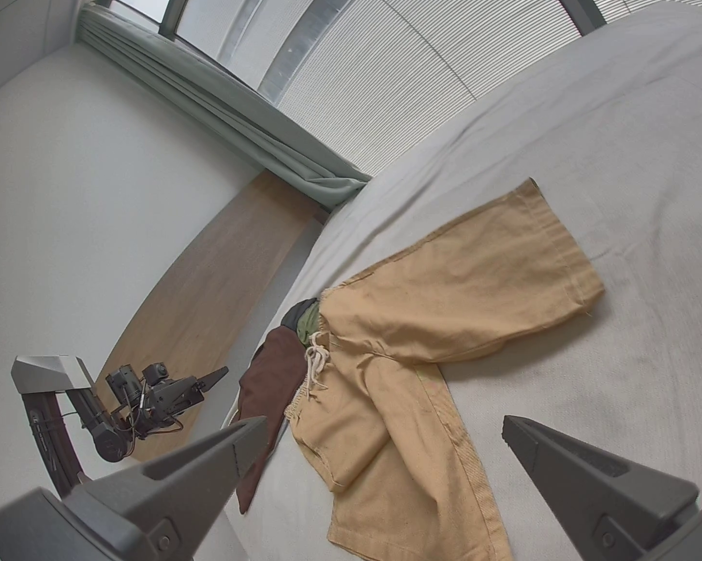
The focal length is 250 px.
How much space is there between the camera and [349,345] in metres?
0.36

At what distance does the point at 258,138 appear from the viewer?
1.19 metres

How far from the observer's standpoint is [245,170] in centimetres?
135.8

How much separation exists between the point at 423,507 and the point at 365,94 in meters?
1.36

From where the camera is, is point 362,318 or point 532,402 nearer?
point 532,402

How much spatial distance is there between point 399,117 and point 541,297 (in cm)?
116.8

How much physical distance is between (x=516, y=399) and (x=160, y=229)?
132.3 cm

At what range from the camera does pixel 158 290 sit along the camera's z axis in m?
0.88

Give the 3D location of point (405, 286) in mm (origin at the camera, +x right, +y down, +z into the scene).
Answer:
(86, 9, 389)

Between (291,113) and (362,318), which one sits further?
(291,113)

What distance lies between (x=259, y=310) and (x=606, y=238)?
1.15 m

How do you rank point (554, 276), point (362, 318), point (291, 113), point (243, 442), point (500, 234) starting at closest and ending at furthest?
point (243, 442)
point (554, 276)
point (500, 234)
point (362, 318)
point (291, 113)

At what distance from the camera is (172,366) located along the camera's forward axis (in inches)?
31.53

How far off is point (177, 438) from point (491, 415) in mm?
1009

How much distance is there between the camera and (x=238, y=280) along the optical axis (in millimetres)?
1075

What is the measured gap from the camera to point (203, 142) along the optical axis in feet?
4.10

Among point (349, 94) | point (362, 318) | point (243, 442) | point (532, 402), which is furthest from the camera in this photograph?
point (349, 94)

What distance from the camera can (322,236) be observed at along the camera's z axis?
1.24 meters

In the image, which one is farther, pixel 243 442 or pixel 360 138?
pixel 360 138

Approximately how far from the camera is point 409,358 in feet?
0.88

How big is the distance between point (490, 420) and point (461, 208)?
0.34 meters

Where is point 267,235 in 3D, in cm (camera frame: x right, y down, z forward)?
(-42.1, -22.8, 124.1)

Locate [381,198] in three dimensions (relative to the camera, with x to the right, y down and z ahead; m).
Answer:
(0.103, -0.288, 0.860)
